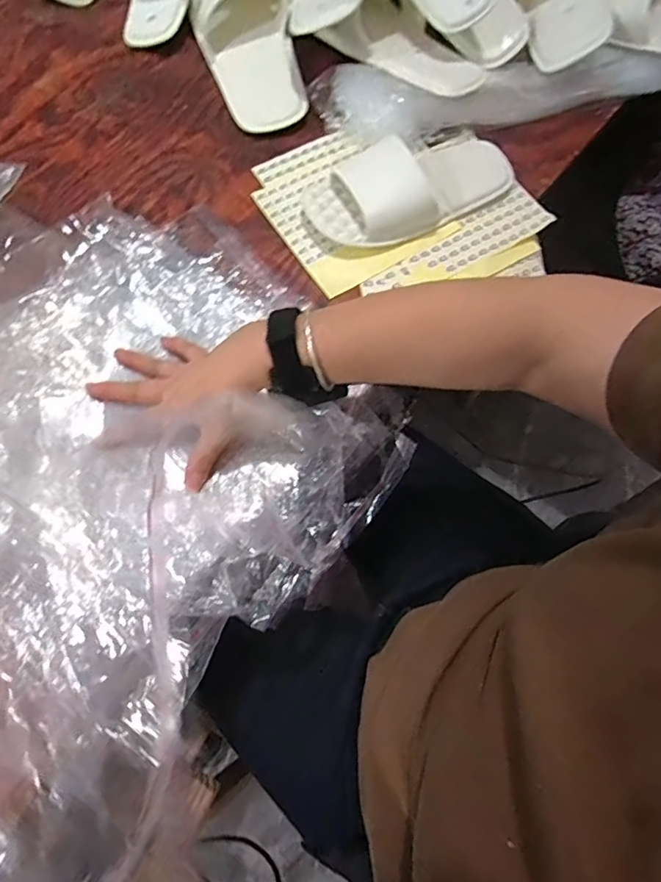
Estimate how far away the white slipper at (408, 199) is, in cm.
54.4
